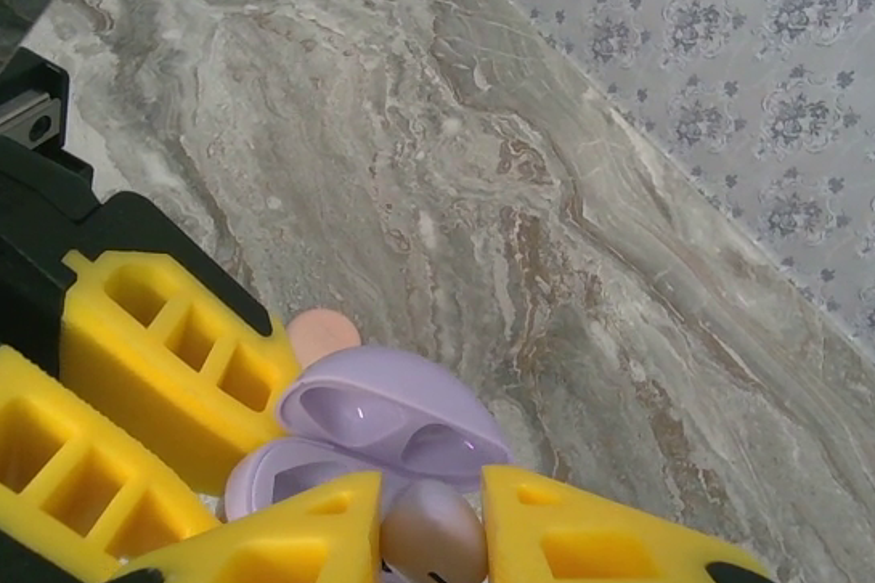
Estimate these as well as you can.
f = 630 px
- If a radar at the camera scanned the scene, which of the pale pink disc at column 325, row 334 or the lavender earbud at column 435, row 545 would give the longer echo delay?
- The pale pink disc
- If they were exactly equal in size, which would fill less of the frame: the lavender earbud at column 435, row 545 or the pale pink disc at column 325, row 334?
- The pale pink disc
- Coming at the pale pink disc at column 325, row 334 from the side nearest the gripper: is that from the right or left in the image?
- Right
